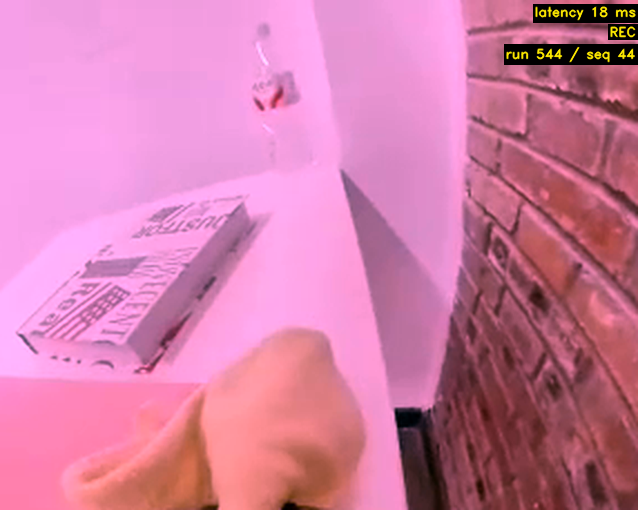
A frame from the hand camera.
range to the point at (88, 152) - 629 mm
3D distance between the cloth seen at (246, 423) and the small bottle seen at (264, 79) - 506 mm
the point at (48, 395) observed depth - 139 mm
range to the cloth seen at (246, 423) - 97 mm
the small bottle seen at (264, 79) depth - 489 mm
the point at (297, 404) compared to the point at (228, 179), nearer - the point at (297, 404)
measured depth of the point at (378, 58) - 495 mm
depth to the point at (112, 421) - 121 mm
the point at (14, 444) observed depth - 110 mm
